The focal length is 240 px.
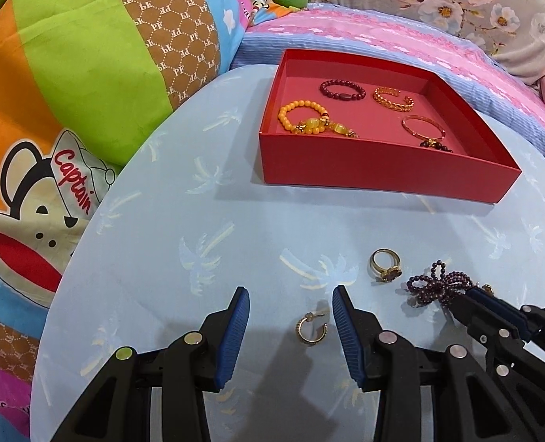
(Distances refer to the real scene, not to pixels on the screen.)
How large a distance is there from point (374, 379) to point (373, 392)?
7.1 centimetres

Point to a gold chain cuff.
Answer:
(393, 98)

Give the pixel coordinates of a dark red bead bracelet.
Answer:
(341,89)

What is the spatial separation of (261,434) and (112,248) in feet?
0.560

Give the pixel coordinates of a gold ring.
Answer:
(385,266)

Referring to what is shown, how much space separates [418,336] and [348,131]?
7.68 inches

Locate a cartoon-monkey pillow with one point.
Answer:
[72, 102]

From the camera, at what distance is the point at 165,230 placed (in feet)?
0.570

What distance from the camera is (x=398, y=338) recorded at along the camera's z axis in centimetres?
7.0

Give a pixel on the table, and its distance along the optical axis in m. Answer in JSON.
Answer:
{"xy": [226, 248], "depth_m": 0.163}

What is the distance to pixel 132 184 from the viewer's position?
205 mm

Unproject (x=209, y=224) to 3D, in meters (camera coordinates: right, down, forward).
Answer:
(-0.046, 0.002, 0.175)

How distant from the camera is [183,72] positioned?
27.6 centimetres

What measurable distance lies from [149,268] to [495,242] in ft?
0.946

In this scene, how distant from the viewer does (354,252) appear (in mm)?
156

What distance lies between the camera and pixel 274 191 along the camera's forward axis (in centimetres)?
19.0

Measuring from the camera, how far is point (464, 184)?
16.1 centimetres

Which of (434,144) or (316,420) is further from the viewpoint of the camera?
(434,144)

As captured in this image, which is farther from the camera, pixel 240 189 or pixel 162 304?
pixel 240 189

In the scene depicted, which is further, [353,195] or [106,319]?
[353,195]

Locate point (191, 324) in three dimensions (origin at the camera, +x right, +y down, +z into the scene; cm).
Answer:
(-5.1, 6.3, 13.4)

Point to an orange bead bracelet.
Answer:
[302,118]

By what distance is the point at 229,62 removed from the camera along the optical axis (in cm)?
38.3
